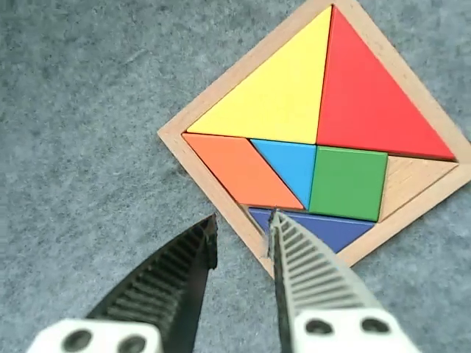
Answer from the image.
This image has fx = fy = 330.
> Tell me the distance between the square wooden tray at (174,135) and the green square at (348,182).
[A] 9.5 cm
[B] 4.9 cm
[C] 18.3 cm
A
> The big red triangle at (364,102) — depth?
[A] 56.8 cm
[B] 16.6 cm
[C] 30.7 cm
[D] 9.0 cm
B
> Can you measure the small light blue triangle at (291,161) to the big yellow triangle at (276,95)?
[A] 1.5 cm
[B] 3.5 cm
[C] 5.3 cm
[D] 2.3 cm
B
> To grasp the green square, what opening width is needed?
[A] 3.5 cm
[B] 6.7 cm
A
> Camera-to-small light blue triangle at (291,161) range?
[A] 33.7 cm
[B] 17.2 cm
B
